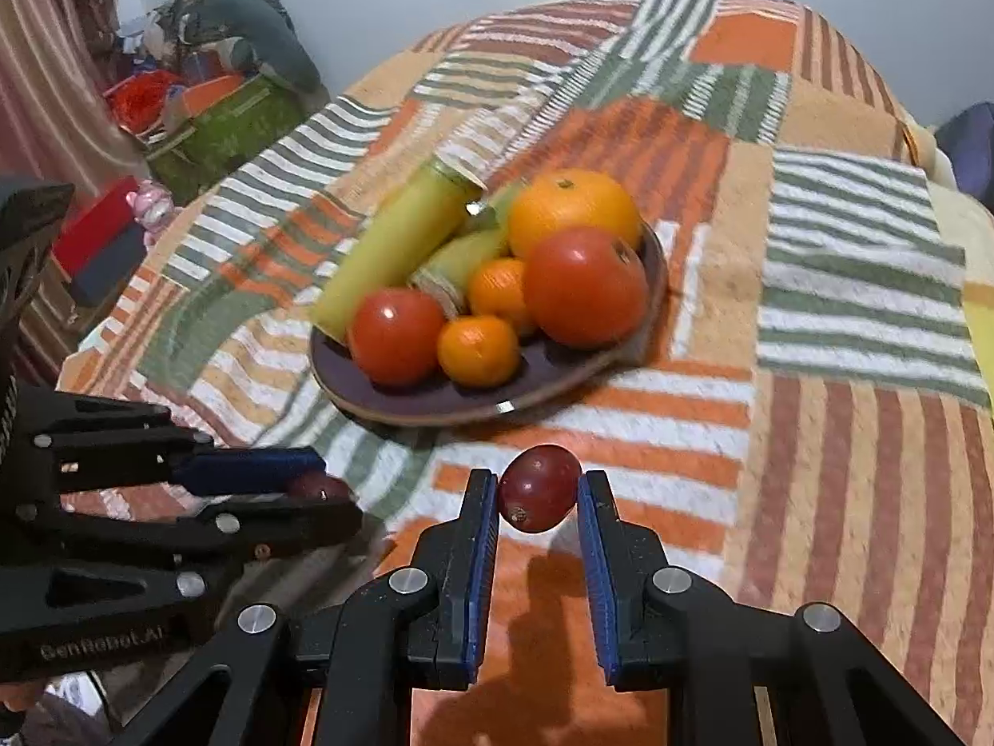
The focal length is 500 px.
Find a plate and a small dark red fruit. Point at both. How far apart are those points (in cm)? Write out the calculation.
Plate: pixel (553, 369), depth ≈ 20.9 cm
Small dark red fruit: pixel (539, 481), depth ≈ 11.5 cm
Gap across the image ≈ 2.7 cm
Depth gap = 20.9 - 11.5 = 9.4 cm
Total distance = √(gap across the image² + depth gap²) = √(2.7² + 9.4²) = 9.8 cm
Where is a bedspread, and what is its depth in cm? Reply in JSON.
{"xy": [850, 416], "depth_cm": 16.6}
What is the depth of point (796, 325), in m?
0.22
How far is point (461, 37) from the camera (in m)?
0.53
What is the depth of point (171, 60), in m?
1.10
